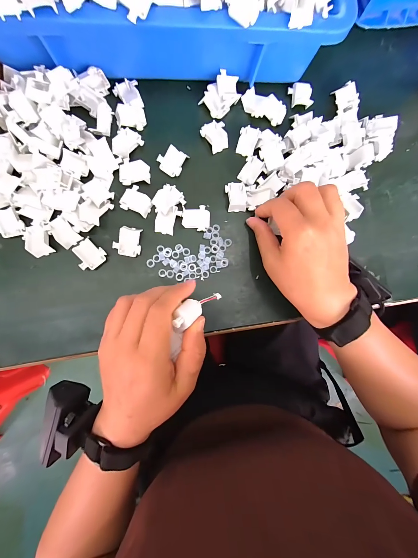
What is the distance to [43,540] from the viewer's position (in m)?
0.246

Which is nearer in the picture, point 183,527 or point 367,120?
point 183,527

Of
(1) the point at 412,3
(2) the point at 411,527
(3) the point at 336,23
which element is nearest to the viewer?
(2) the point at 411,527

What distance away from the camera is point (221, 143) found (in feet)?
0.935

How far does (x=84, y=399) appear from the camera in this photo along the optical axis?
228 millimetres

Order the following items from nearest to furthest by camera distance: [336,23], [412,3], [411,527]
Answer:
[411,527] < [336,23] < [412,3]

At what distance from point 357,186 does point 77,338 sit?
0.379m

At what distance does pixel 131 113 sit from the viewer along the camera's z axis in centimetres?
27.2

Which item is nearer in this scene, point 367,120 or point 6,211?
point 6,211

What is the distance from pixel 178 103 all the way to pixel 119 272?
0.216m

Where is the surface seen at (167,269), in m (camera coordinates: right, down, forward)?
(-0.047, -0.010, 0.268)

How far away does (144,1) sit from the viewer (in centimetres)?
19.5

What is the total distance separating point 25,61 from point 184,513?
0.456 meters

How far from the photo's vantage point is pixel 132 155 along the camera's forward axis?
0.271 m

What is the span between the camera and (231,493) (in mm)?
204

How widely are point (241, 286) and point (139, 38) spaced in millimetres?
283

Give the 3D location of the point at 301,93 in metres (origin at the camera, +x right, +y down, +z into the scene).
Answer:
(0.115, -0.230, 0.293)

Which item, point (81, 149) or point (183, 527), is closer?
point (183, 527)

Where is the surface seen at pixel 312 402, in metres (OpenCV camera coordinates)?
(0.163, 0.194, 0.371)

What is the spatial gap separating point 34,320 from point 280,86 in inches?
15.93

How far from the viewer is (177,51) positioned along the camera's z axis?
25.7 cm

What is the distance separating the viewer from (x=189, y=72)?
0.275 meters

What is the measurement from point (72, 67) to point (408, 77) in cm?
42.7
